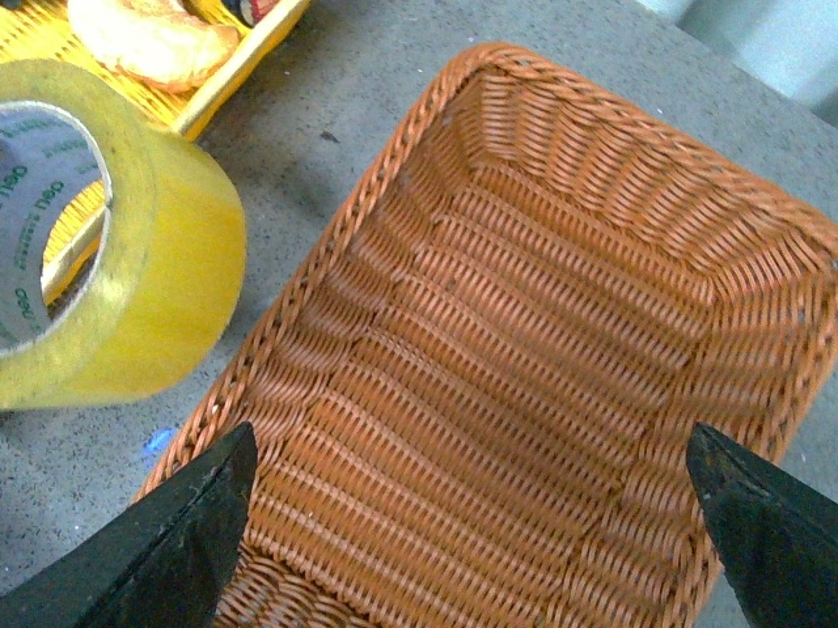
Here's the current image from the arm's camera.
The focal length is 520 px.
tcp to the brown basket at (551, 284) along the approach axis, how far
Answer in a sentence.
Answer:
Moving straight along its axis, the tool tip reaches the level of the brown basket at (551, 284) after 19.8 centimetres.
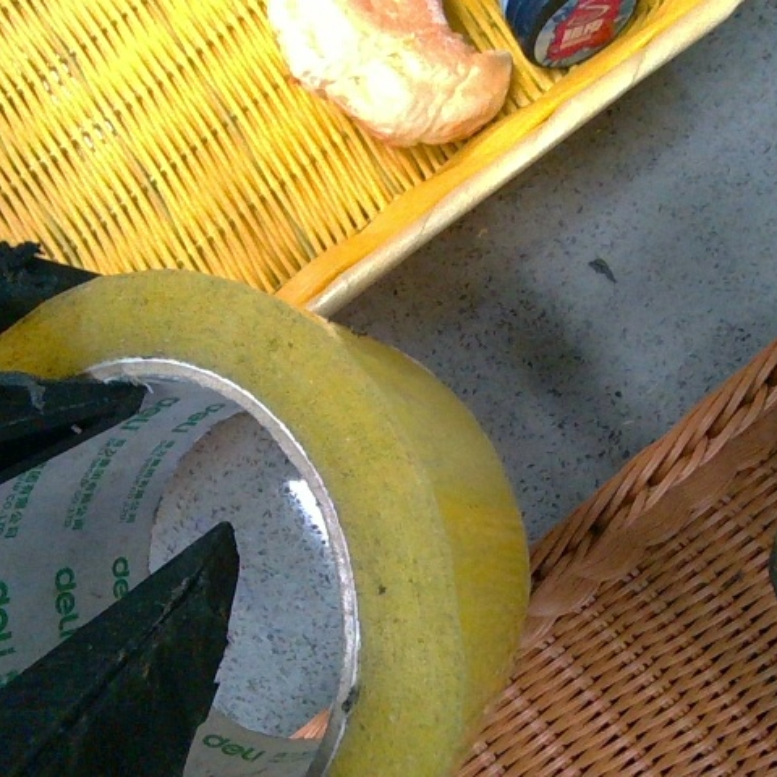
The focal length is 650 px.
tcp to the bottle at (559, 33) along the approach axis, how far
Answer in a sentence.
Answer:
Moving straight along its axis, the tool tip reaches the level of the bottle at (559, 33) after 18.5 centimetres.
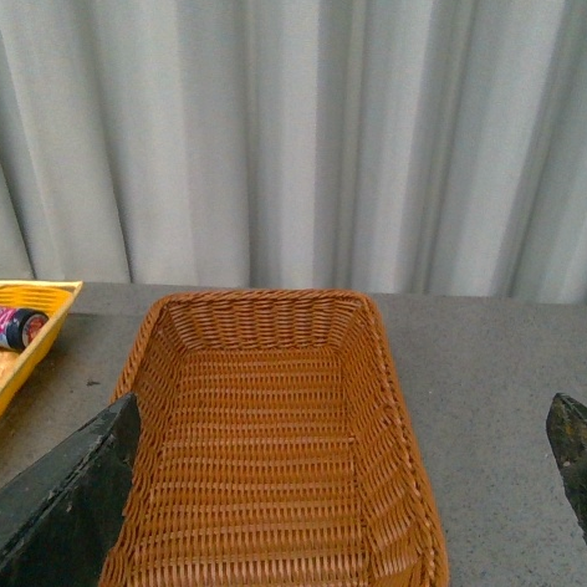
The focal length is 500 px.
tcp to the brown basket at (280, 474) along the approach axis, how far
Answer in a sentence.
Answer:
Moving straight along its axis, the tool tip reaches the level of the brown basket at (280, 474) after 20.1 centimetres.
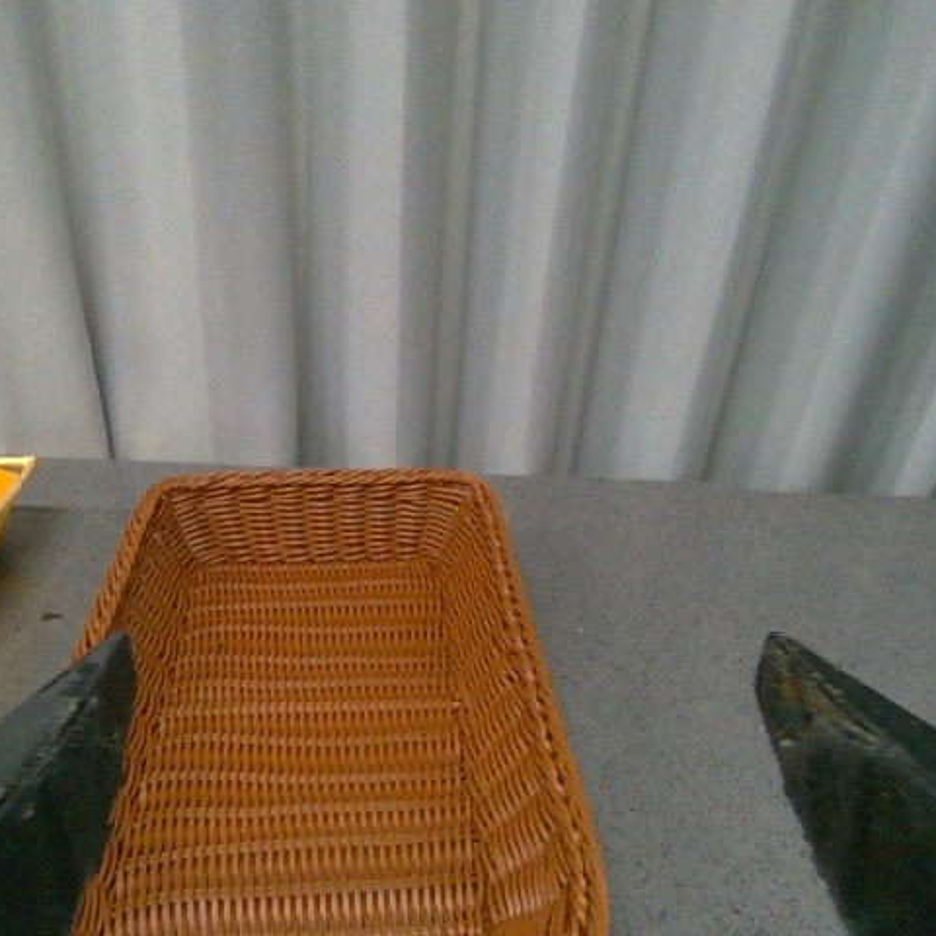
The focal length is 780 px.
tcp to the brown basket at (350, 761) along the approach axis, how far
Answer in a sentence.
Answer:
Moving straight along its axis, the tool tip reaches the level of the brown basket at (350, 761) after 20.0 centimetres.
